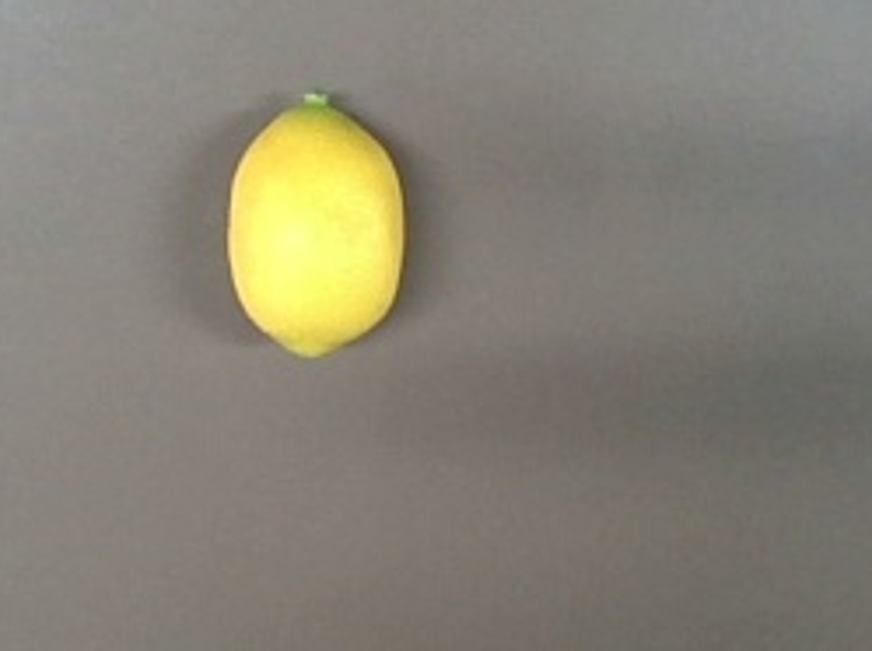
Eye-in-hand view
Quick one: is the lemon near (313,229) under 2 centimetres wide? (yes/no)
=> no
